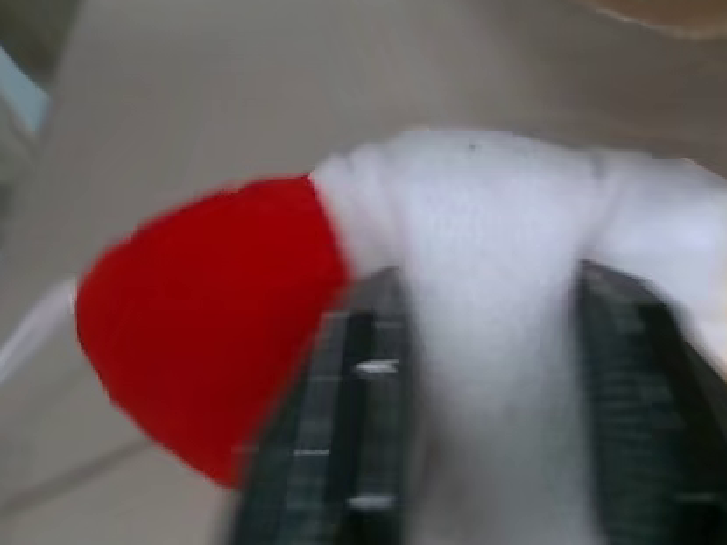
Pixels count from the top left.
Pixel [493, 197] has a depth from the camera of 10.1 cm.
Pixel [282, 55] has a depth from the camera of 16.4 cm.
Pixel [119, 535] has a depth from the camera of 12.0 cm.
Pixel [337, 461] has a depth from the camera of 6.7 cm.
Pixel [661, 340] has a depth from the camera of 7.8 cm.
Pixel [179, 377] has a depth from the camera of 9.9 cm.
